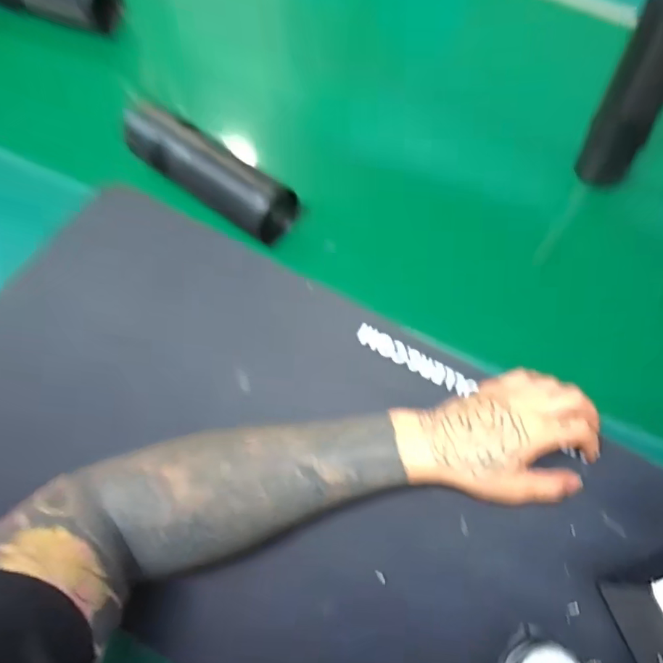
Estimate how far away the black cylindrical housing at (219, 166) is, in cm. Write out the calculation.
Endpoints: (124, 115), (292, 225)
Real size ~ 18.4 cm
Apparent size = sqrt((292 - 124)**2 + (225 - 115)**2) = 201 px
Focal length ~ 480 px
Depth = focal length * real size / apparent size = 480 * 18.4 / 201 = 43.9 cm
